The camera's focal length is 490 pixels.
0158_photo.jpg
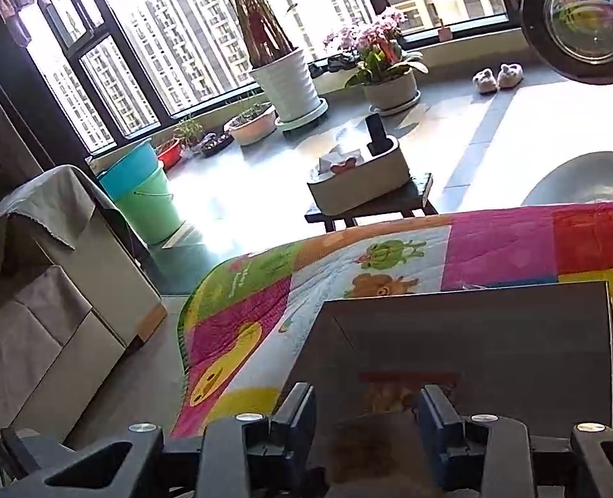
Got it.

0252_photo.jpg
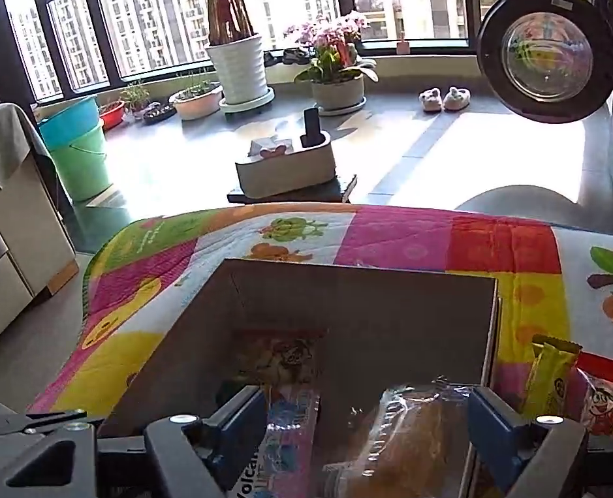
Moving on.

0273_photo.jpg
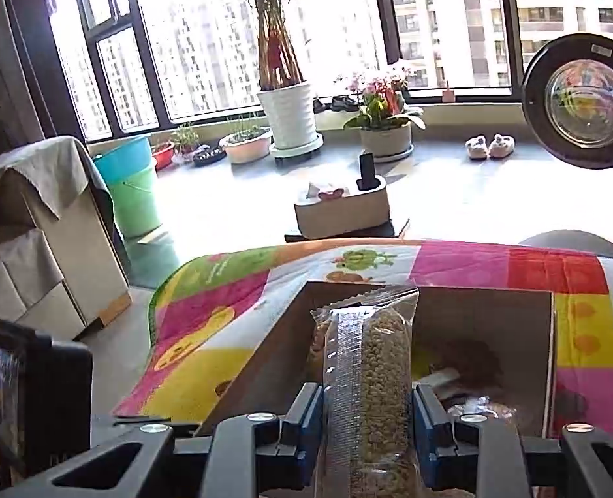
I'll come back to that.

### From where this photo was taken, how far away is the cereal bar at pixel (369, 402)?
0.12 meters

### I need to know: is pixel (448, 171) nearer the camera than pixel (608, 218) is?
Nope

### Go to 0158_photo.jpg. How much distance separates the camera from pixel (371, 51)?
2.25 meters

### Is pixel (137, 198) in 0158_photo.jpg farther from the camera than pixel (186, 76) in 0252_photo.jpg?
Nope

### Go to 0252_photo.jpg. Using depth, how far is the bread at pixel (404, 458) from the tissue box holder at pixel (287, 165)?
1.00 meters

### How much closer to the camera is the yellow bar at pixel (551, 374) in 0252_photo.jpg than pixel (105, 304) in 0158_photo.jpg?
1.25 meters

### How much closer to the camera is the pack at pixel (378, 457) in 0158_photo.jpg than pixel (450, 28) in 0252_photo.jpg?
2.07 meters

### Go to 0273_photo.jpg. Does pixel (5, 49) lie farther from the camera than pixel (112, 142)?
Nope

